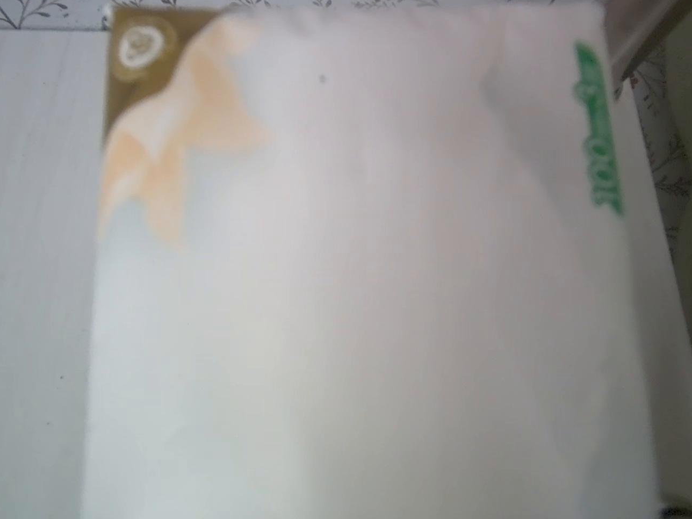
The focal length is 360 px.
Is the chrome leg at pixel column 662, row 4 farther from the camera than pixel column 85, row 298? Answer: No
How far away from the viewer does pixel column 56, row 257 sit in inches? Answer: It's 5.4 in away.
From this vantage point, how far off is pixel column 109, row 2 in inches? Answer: It's 9.9 in away.
